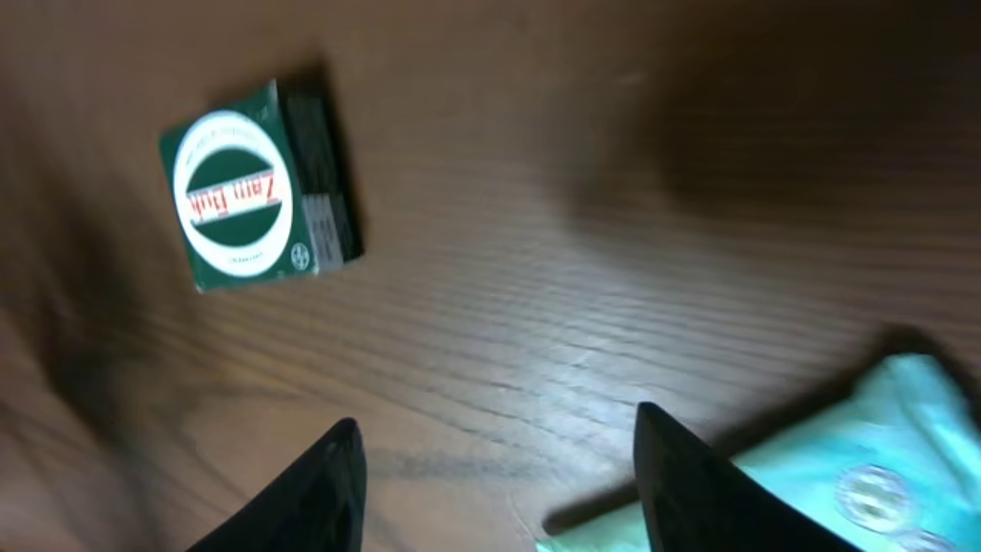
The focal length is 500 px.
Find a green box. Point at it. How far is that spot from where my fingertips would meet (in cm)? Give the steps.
Where the fingertips would meet: at (485, 456), depth: about 9.5 cm
Green box: at (253, 160), depth: about 16.7 cm
Ahead = object depth - fingertip depth = 16.7 - 9.5 = 7.2 cm
Right of the fingertips: about -7.8 cm
Down from the fingertips: about -7.3 cm
Total distance = sqrt(ahead^2 + right^2 + down^2) = sqrt(7.2^2 + (-7.8)^2 + (-7.3)^2) = 12.9 cm
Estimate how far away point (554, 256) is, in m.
0.160
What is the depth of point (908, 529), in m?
0.126
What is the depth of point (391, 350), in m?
0.192
